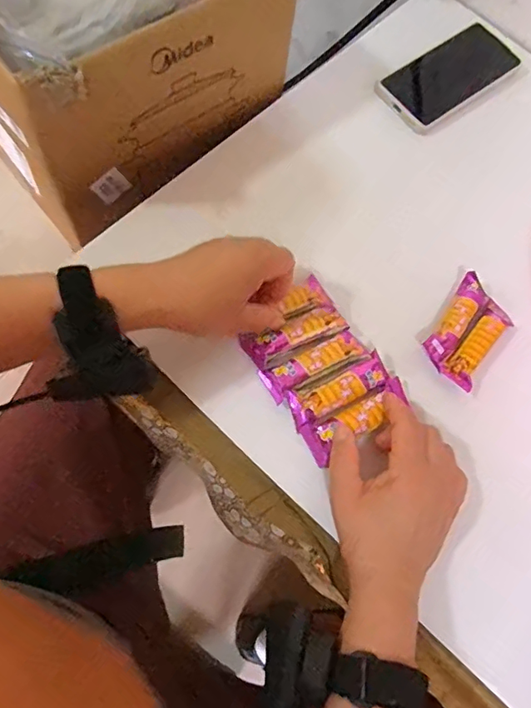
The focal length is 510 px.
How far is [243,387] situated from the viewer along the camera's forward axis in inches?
16.31

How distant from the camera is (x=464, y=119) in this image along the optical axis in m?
0.517

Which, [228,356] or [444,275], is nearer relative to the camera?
[228,356]

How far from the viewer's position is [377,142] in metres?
0.503

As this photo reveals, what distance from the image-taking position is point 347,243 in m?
0.481

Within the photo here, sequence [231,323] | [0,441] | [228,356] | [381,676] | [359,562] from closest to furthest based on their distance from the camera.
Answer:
[381,676] → [359,562] → [231,323] → [228,356] → [0,441]

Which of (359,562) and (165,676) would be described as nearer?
(359,562)

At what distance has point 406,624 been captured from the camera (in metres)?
0.323

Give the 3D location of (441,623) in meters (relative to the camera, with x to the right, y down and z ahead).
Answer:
(0.130, 0.199, 0.376)

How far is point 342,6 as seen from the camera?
2.223 ft

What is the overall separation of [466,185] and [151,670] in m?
0.501

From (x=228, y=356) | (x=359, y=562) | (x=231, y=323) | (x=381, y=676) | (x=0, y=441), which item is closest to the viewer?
(x=381, y=676)

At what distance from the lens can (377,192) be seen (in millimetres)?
492

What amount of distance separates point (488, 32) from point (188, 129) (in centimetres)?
36.0

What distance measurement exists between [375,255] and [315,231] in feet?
0.200

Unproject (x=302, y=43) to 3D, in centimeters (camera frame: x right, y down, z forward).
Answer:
(5.3, -44.6, 73.3)

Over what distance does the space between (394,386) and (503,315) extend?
122 millimetres

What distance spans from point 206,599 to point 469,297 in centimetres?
63.9

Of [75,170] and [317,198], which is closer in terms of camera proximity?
[75,170]

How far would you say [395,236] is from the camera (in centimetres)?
48.4

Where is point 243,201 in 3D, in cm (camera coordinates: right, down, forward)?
(-2.1, -14.3, 47.6)

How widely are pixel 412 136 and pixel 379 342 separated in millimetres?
224

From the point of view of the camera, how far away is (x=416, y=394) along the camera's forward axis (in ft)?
1.413
